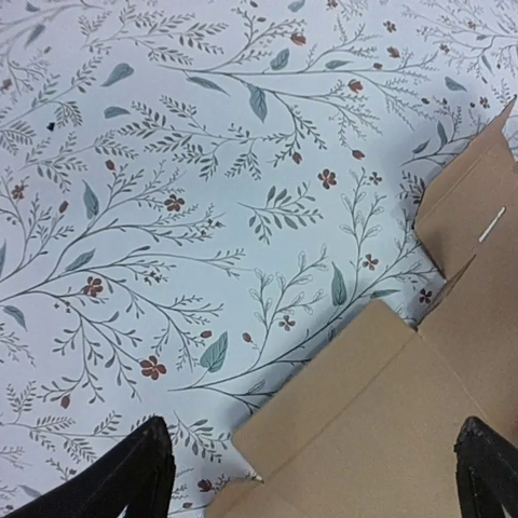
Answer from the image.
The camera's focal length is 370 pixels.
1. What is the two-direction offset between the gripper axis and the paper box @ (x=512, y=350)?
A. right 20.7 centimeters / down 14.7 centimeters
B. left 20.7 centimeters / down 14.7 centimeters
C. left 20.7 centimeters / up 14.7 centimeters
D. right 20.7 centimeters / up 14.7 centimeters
A.
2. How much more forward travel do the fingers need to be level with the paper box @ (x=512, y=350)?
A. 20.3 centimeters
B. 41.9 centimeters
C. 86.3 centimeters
A.
